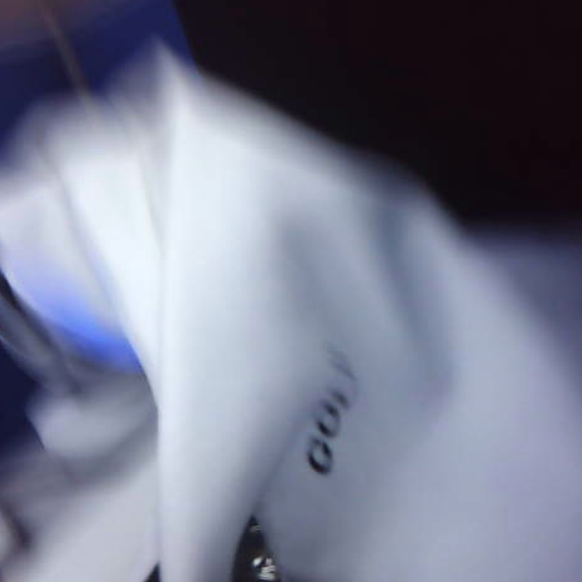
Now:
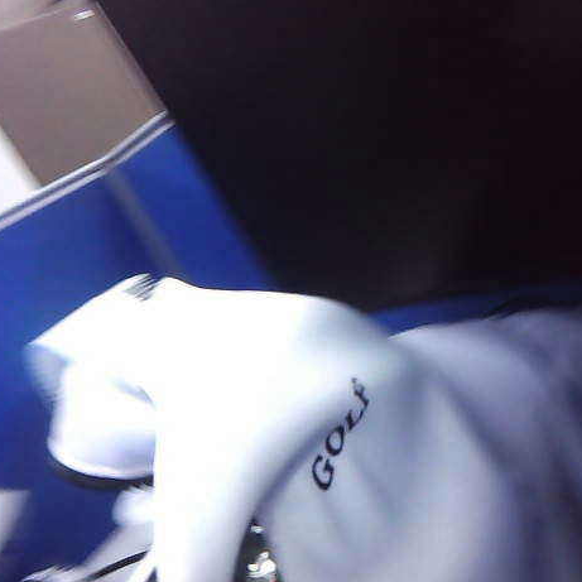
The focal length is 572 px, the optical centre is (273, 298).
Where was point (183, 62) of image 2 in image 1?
out of view
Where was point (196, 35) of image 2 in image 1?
out of view
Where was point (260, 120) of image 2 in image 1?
out of view
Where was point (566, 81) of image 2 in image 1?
out of view
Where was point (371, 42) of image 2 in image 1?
out of view
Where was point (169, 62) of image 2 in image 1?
out of view
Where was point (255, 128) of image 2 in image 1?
out of view
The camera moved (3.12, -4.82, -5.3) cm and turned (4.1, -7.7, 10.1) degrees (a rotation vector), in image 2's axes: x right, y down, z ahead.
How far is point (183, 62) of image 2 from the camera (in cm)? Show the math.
Same point in image 1: out of view, so can't triangulate
Estimated depth ≈ 45.0 cm
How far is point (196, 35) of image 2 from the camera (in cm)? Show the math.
Same point in image 1: out of view, so can't triangulate
Estimated depth ≈ 42.7 cm
